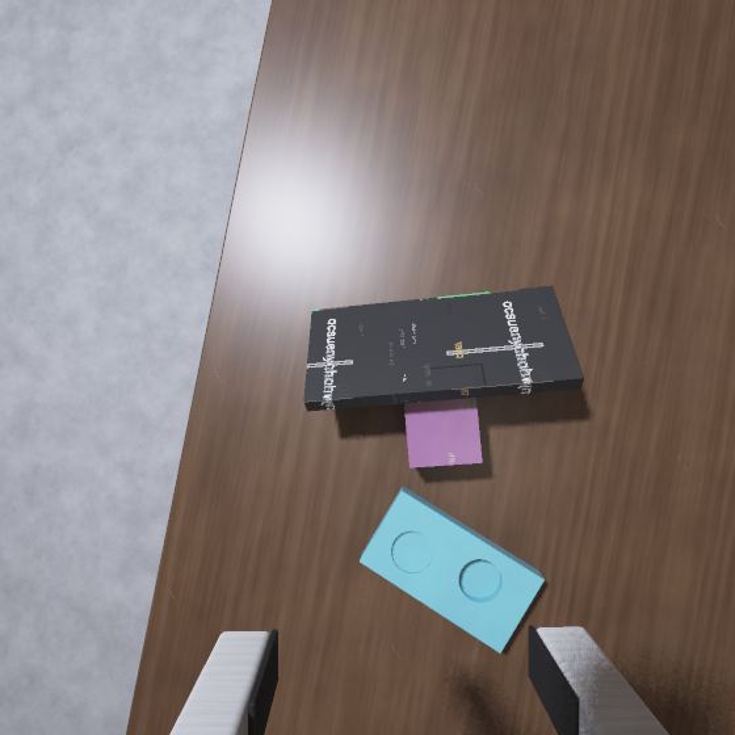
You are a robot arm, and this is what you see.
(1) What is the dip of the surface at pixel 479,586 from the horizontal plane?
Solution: approximately 0°
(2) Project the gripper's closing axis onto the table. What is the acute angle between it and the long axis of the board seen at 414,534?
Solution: approximately 32°
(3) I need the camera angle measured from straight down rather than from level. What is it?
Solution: approximately 7°
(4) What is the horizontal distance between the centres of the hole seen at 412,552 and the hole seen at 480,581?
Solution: approximately 1.8 in
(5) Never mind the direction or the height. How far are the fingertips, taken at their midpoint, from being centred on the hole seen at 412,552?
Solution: approximately 1.2 in
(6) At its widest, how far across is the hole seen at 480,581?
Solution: approximately 1.1 in
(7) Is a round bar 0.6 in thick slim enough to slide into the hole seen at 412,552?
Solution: yep
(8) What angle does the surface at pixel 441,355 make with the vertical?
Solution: approximately 54°
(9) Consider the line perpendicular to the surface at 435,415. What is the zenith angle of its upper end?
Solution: approximately 0°
